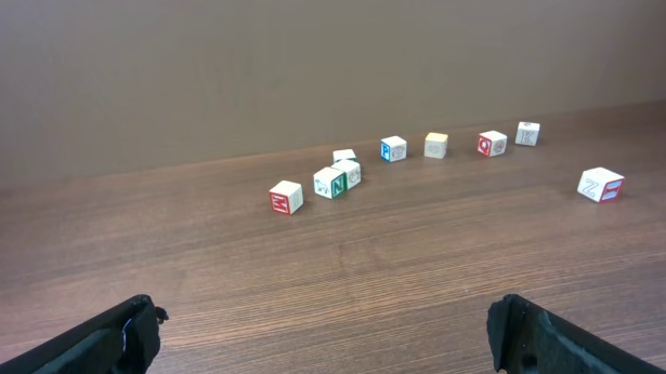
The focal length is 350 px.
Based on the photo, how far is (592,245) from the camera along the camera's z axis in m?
0.358

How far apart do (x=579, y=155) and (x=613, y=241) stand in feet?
0.710

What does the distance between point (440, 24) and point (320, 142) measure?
0.272 m

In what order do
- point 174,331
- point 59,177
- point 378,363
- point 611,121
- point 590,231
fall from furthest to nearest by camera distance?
point 611,121, point 59,177, point 590,231, point 174,331, point 378,363

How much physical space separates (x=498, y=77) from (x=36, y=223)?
0.753 m

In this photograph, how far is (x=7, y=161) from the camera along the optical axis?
54.8cm

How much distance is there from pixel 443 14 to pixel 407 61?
0.086 meters

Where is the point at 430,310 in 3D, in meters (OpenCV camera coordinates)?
(0.084, 0.107, 0.302)

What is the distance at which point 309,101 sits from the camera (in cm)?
58.4

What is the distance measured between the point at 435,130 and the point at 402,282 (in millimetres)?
394

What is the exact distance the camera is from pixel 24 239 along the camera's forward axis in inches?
17.17

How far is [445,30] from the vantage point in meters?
0.566

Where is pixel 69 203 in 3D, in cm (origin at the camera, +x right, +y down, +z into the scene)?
(-38.7, 2.5, 50.8)

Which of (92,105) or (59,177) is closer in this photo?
(92,105)

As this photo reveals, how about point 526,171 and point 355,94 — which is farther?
point 355,94

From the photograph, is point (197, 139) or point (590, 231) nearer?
point (590, 231)

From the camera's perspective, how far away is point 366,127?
625mm

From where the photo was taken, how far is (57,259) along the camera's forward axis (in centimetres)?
39.5

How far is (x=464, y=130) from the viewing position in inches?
25.38

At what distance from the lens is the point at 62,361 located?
0.062 m

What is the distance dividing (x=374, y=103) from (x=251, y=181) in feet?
0.813

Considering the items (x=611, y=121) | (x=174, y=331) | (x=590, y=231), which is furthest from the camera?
(x=611, y=121)

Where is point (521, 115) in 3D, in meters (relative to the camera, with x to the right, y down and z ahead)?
(0.358, -0.137, 0.668)
